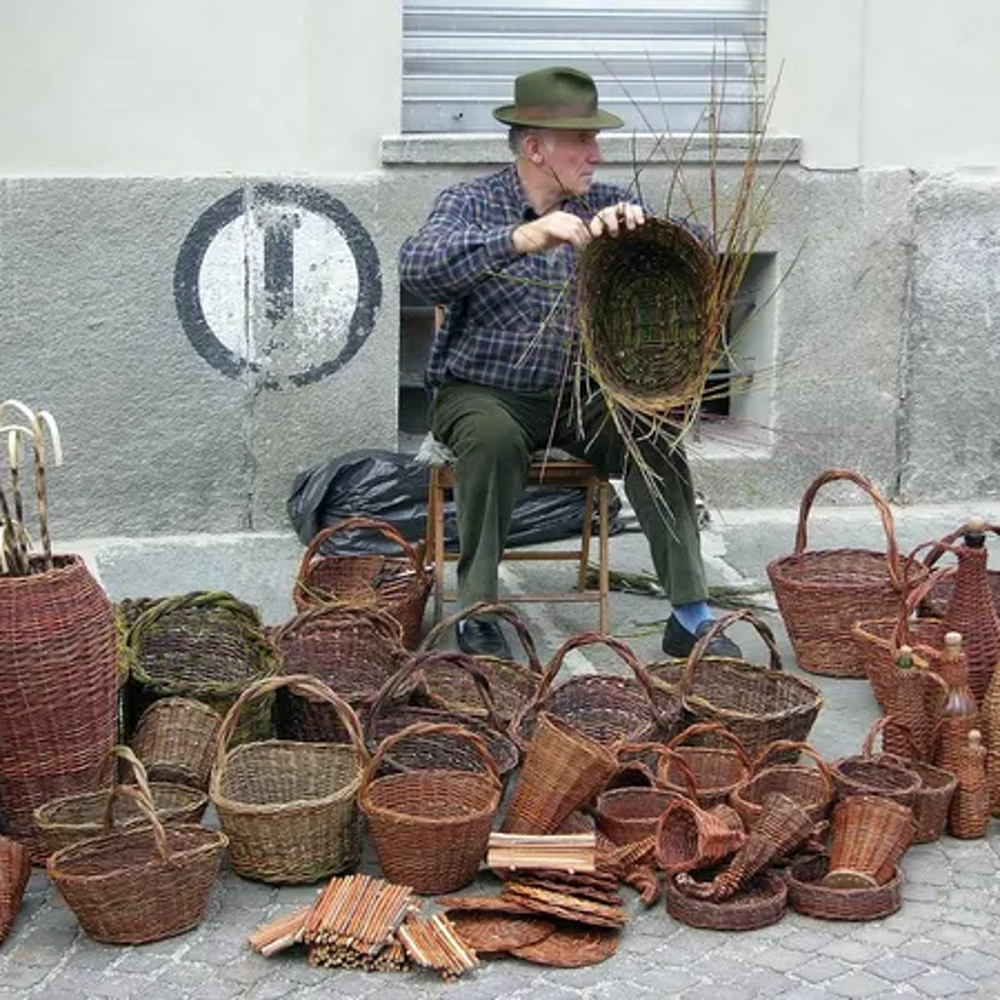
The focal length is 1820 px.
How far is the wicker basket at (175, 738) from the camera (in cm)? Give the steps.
Opposite edges: (181, 697), (165, 781)
Physical size: about 20.3 cm
Apparent size = sqrt((181 - 165)^2 + (781 - 697)^2) = 86 px
Distance = focal length * physical size / apparent size = 1820 * 20.3 / 86 = 429.6 cm
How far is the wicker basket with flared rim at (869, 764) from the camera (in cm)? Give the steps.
Opposite edges: (891, 719), (891, 800)
Physical size: about 19.1 cm
Apparent size = 800 - 719 = 81 px
Distance = focal length * physical size / apparent size = 1820 * 19.1 / 81 = 429.2 cm
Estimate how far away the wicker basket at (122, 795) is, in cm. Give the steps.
Opposite edges: (35, 829), (206, 792)
Physical size: about 38.2 cm
Apparent size = sqrt((206 - 35)^2 + (829 - 792)^2) = 175 px
Distance = focal length * physical size / apparent size = 1820 * 38.2 / 175 = 397.3 cm
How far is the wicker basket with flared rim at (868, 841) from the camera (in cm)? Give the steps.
Opposite edges: (868, 794), (868, 887)
Physical size: about 20.2 cm
Apparent size = 887 - 794 = 93 px
Distance = focal length * physical size / apparent size = 1820 * 20.2 / 93 = 395.3 cm
